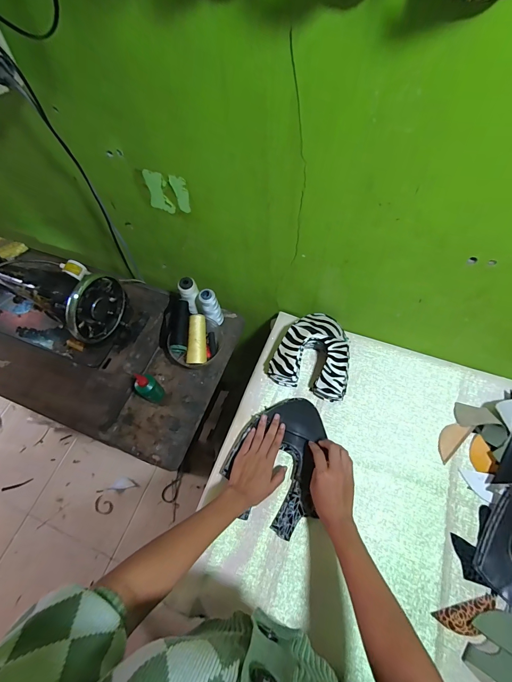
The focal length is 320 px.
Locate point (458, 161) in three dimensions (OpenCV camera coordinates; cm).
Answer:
(23.3, -20.7, 36.8)

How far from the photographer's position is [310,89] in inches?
14.14

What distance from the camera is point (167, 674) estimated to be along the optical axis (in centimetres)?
22.0

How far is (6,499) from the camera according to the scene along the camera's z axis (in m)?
1.303

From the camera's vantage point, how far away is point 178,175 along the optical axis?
1.800ft

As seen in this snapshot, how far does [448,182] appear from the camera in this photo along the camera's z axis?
39.2 centimetres

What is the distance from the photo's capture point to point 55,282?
0.601m

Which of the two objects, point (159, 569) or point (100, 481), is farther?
point (100, 481)

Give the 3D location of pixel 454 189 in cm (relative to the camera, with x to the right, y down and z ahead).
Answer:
(24.7, -18.9, 39.7)

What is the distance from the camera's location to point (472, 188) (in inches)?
15.31

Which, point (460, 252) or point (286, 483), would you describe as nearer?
point (460, 252)

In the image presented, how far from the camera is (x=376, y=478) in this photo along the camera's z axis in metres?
0.614

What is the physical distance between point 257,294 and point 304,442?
364mm

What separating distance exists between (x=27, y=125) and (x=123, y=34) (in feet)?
1.009

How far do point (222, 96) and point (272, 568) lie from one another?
2.391ft

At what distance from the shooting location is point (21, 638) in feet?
0.780

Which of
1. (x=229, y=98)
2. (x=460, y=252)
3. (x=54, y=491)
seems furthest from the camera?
(x=54, y=491)

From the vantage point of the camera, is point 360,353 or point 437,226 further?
point 360,353

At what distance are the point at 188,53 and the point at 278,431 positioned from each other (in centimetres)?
58.0

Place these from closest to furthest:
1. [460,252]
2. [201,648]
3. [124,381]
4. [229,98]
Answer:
[201,648] < [229,98] < [460,252] < [124,381]

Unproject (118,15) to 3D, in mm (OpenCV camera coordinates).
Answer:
(-160, -378, 370)

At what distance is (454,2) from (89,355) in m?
0.783

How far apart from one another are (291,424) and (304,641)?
1.107 feet
